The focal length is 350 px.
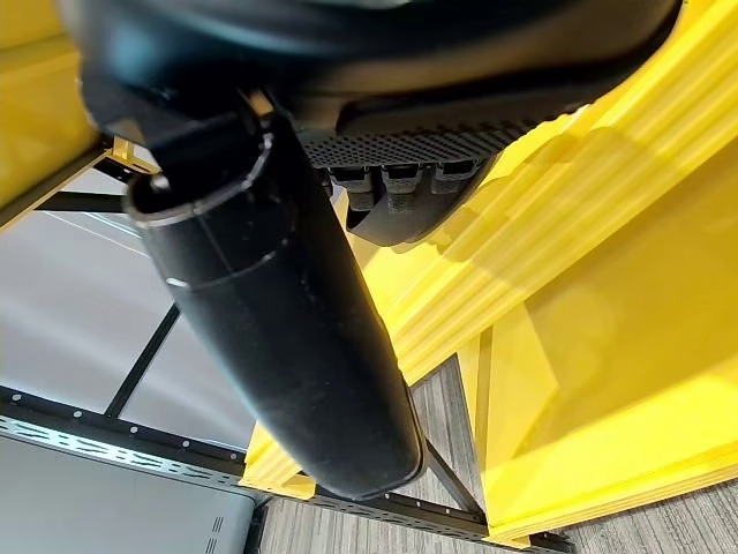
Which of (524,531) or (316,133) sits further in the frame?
(524,531)

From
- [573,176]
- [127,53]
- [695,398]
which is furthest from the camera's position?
[695,398]

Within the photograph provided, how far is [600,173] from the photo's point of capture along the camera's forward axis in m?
0.14

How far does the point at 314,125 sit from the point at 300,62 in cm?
1.3

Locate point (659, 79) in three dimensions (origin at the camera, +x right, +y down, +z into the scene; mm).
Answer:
(96, -68, 114)

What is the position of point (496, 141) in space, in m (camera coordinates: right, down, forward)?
(0.026, -0.029, 0.070)

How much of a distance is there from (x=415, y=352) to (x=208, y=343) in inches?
6.88

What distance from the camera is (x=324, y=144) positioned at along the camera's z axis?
0.228ft

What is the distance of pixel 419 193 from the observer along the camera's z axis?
0.13 meters

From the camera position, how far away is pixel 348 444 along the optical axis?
75 mm

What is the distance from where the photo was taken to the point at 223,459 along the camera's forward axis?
0.45 m

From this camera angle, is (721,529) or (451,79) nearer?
(451,79)

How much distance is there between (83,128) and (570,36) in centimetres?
72.0

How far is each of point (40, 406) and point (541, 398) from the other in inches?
26.13

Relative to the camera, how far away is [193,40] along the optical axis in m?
0.05

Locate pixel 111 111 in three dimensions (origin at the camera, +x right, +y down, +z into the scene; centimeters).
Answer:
(-4.0, -2.7, 5.5)

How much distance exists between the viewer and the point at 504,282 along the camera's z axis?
0.589 ft

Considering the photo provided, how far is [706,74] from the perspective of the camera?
11.2cm

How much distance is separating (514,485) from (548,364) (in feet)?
0.65

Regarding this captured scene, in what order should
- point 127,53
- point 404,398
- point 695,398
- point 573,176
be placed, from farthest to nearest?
1. point 695,398
2. point 573,176
3. point 404,398
4. point 127,53

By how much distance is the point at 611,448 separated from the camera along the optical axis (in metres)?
0.44

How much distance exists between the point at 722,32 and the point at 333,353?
0.15 metres

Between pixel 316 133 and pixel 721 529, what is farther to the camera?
pixel 721 529
